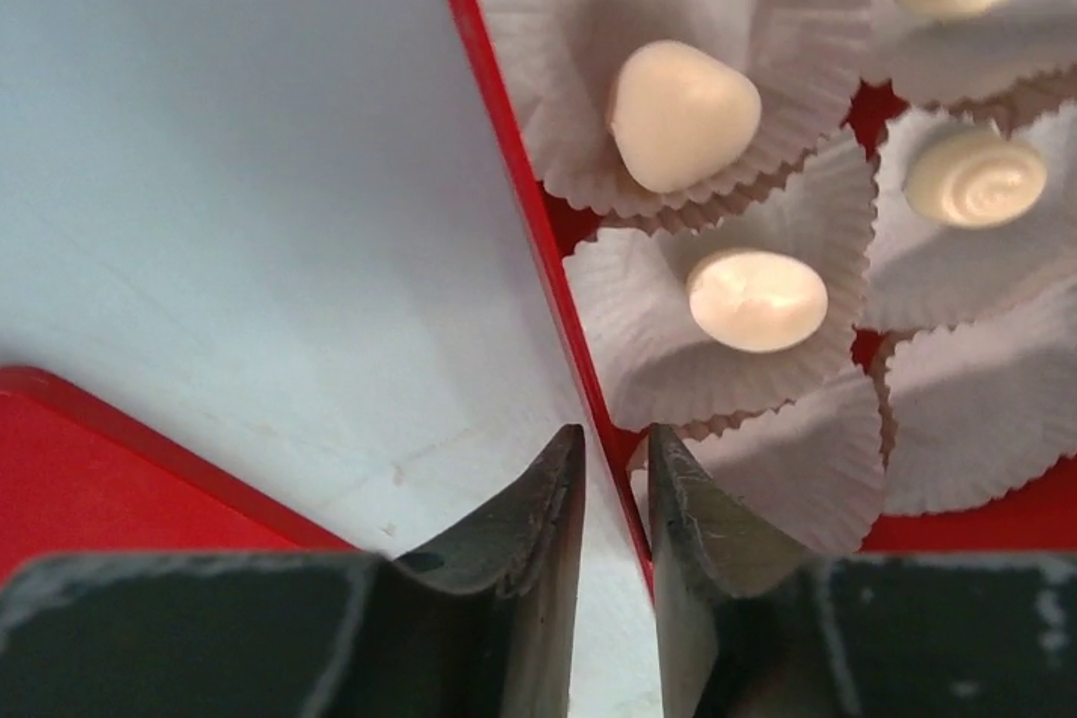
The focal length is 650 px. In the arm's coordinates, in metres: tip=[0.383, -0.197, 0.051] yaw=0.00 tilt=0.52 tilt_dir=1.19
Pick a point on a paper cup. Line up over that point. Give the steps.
Paper cup: pixel (788, 38)
Going straight down, the gripper lands at: (596, 399)
Error right in the picture ≈ 0.045 m
Error up in the picture ≈ 0.084 m
Picture right, in the arm's axes = (cos(yaw), sin(yaw)) = (cos(0.00), sin(0.00)) = (1.000, 0.000)
Picture up, in the arm's axes = (-sin(yaw), cos(yaw)) = (0.000, 1.000)
Move = error right × picture right + error up × picture up = 0.045 × (1.000, 0.000) + 0.084 × (0.000, 1.000) = (0.045, 0.084) m
Target = tip + move = (0.383, -0.197) + (0.045, 0.084) = (0.428, -0.113) m
Distance to move = √(0.045² + 0.084²) = 0.095 m
Lined up to begin with (within 0.02 m)? 0.095 ≥ 0.02, so no
